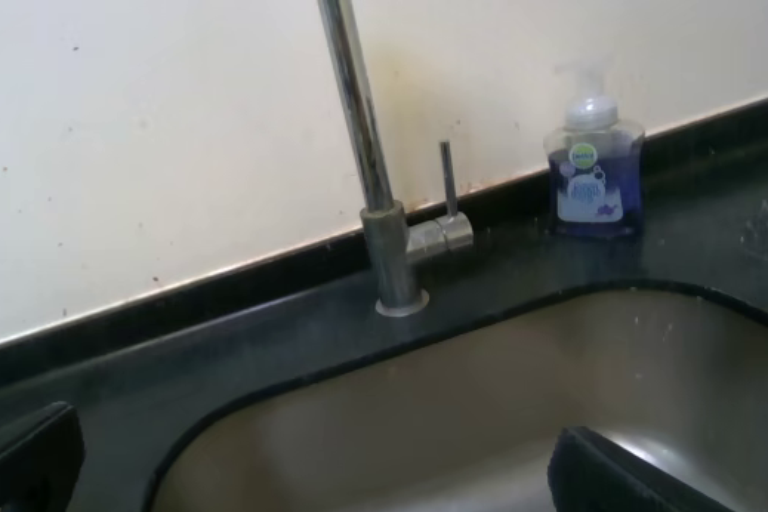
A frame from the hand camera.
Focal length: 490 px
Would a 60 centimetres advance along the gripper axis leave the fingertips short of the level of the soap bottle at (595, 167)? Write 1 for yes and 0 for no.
0

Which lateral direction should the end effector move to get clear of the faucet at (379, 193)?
left

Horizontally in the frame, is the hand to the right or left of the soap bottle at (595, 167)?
left

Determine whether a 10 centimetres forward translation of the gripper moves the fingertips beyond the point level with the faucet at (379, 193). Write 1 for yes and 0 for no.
0

